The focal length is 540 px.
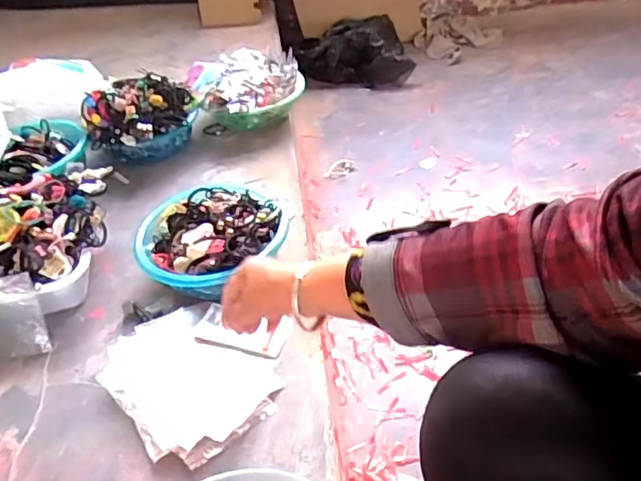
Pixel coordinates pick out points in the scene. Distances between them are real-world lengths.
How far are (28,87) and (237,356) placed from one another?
2.674 feet

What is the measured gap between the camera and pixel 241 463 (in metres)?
0.628

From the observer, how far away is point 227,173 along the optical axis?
1120mm

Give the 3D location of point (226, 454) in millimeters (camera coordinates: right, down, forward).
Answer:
(-108, 249, 636)

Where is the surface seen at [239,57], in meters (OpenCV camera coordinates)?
(-0.182, -0.415, 1.239)

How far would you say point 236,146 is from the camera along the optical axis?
1.245 metres

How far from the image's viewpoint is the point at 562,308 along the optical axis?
33.9cm

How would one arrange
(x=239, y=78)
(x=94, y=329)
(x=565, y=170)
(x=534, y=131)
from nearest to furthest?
(x=94, y=329), (x=239, y=78), (x=565, y=170), (x=534, y=131)

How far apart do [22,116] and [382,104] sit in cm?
96.7

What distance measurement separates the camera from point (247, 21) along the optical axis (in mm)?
1808

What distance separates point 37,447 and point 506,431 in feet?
1.881

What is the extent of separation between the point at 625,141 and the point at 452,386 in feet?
4.290

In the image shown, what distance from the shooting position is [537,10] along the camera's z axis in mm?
2089

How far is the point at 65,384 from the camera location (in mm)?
734

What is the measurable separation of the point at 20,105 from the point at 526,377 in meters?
1.151

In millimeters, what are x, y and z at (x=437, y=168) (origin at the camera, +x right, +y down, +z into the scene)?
(304, -187, 1377)

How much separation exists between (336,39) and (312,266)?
1400mm

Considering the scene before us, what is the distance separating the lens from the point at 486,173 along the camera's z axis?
4.435 feet

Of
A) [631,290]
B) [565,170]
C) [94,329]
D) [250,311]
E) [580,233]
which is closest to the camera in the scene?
[631,290]

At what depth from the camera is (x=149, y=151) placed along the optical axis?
3.590 feet

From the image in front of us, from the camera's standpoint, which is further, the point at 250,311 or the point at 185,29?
the point at 185,29

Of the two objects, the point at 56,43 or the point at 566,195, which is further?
the point at 56,43

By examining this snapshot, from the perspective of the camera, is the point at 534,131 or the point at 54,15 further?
the point at 54,15
